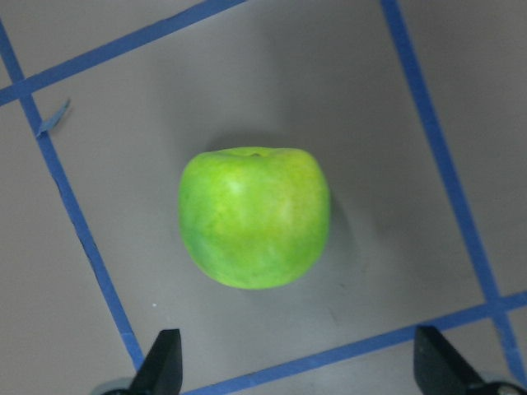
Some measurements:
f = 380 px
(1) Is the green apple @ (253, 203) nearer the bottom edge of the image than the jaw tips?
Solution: No.
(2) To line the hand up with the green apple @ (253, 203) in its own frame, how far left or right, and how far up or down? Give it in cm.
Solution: Move 1.8 cm left and 5.3 cm up.
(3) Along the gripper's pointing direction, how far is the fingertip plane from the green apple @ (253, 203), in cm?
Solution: 2.0 cm forward.
